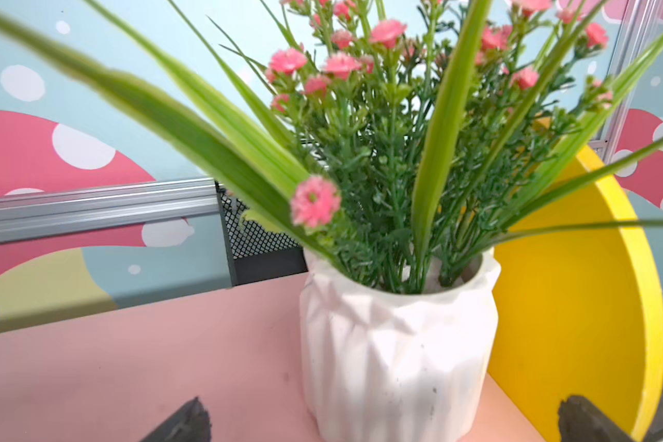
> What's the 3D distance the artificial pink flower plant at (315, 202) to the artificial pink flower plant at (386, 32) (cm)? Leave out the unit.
4.6
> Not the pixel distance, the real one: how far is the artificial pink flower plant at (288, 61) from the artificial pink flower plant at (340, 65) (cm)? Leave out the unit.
1.7
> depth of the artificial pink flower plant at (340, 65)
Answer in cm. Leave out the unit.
8.6
